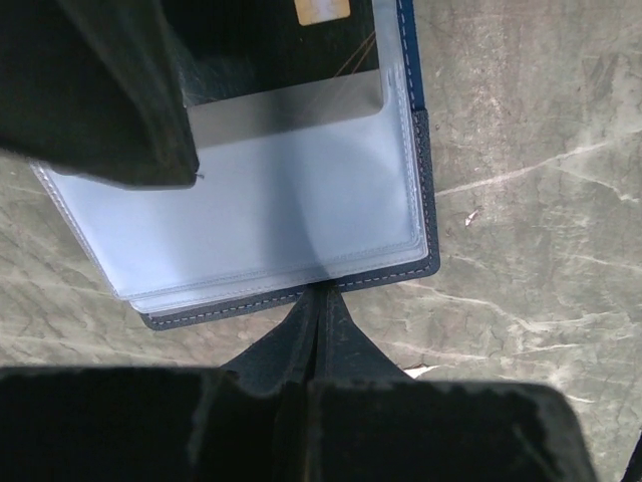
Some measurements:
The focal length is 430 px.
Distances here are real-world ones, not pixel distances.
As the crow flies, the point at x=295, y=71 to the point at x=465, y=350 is 127 millimetres.
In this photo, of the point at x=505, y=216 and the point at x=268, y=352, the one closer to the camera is the point at x=268, y=352.
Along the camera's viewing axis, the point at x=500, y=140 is 123 millimetres out.
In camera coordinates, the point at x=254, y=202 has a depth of 118 millimetres.
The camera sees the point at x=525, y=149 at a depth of 124 millimetres.
